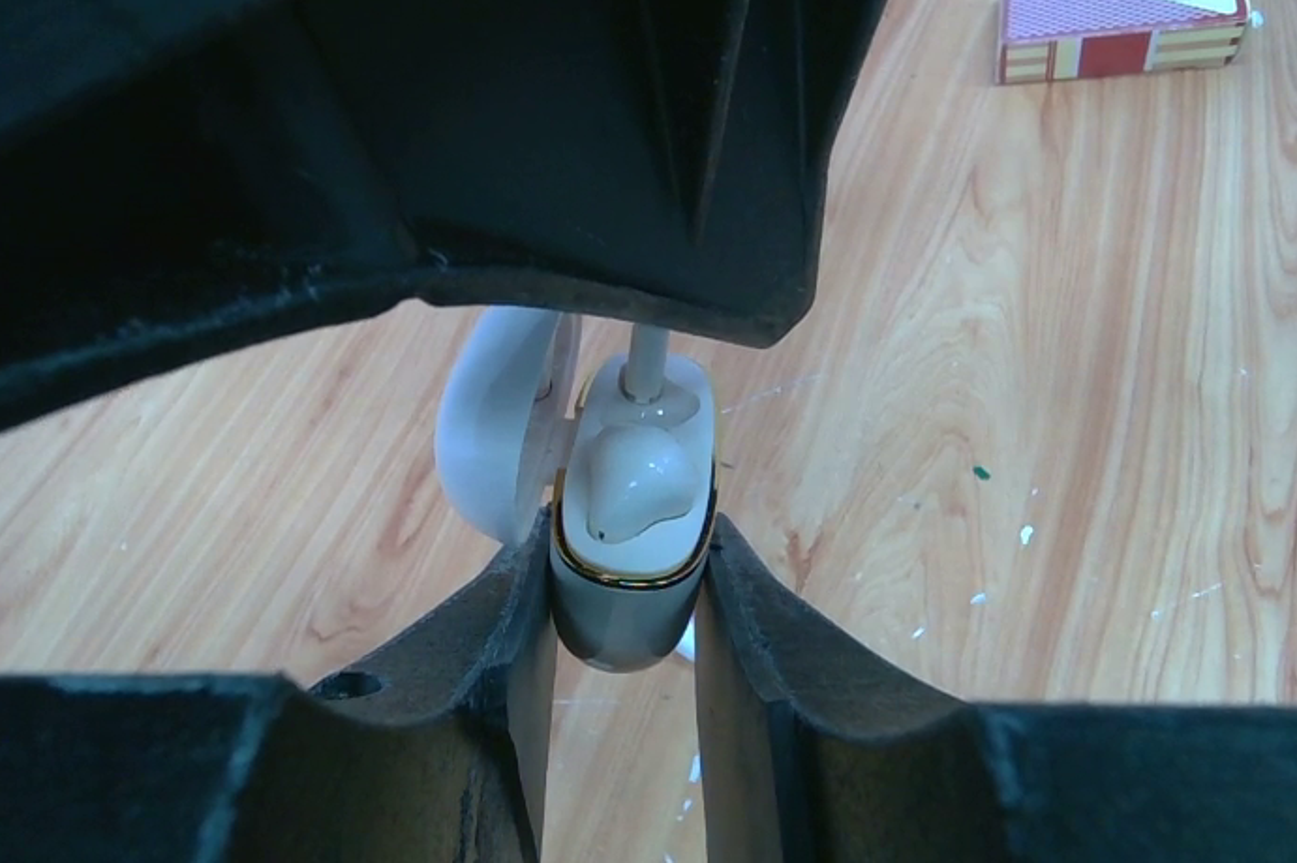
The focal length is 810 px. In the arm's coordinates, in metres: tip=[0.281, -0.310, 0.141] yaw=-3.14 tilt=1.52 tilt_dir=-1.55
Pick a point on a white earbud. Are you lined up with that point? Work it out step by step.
White earbud: at (639, 479)
Spot straight below the gripper: (632, 515)
Offset right in the image ≈ 0.014 m
Offset up in the image ≈ -0.017 m (as if seen from straight overhead; perspective puts the point's pixel above the landing spot)
Image right, in the arm's axes = (cos(yaw), sin(yaw)) = (cos(-3.14), sin(-3.14)) = (-1.000, -0.002)
Image up, in the arm's axes = (-sin(yaw), cos(yaw)) = (0.002, -1.000)
Move = offset right × image right + offset up × image up = 0.014 × (-1.000, -0.002) + (-0.017) × (0.002, -1.000) = (-0.014, 0.017) m
New position = tip + move = (0.281, -0.310) + (-0.014, 0.017) = (0.267, -0.293) m
Length of the move = √((-0.014)² + 0.017²) = 0.022 m
Lined up (within 0.02 m)? 0.022 ≥ 0.02, so no
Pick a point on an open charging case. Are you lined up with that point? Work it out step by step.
Open charging case: at (627, 610)
Spot straight below the gripper: (632, 515)
Offset right in the image ≈ 0.010 m
Offset up in the image ≈ -0.031 m
Image right, in the arm's axes = (cos(yaw), sin(yaw)) = (cos(-3.14), sin(-3.14)) = (-1.000, -0.002)
Image up, in the arm's axes = (-sin(yaw), cos(yaw)) = (0.002, -1.000)
Move = offset right × image right + offset up × image up = 0.010 × (-1.000, -0.002) + (-0.031) × (0.002, -1.000) = (-0.010, 0.031) m
New position = tip + move = (0.281, -0.310) + (-0.010, 0.031) = (0.271, -0.279) m
Length of the move = √((-0.010)² + 0.031²) = 0.033 m
Lined up (within 0.02 m)? 0.033 ≥ 0.02, so no
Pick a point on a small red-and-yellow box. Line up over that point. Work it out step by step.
Small red-and-yellow box: at (1119, 10)
Spot straight below the gripper: (632, 515)
Offset right in the image ≈ 0.180 m
Offset up in the image ≈ 0.270 m
Image right, in the arm's axes = (cos(yaw), sin(yaw)) = (cos(-3.14), sin(-3.14)) = (-1.000, -0.002)
Image up, in the arm's axes = (-sin(yaw), cos(yaw)) = (0.002, -1.000)
Move = offset right × image right + offset up × image up = 0.180 × (-1.000, -0.002) + 0.270 × (0.002, -1.000) = (-0.179, -0.270) m
New position = tip + move = (0.281, -0.310) + (-0.179, -0.270) = (0.102, -0.580) m
Length of the move = √((-0.179)² + (-0.270)²) = 0.324 m
Lined up before the move (within 0.02 m)? 0.324 ≥ 0.02, so no
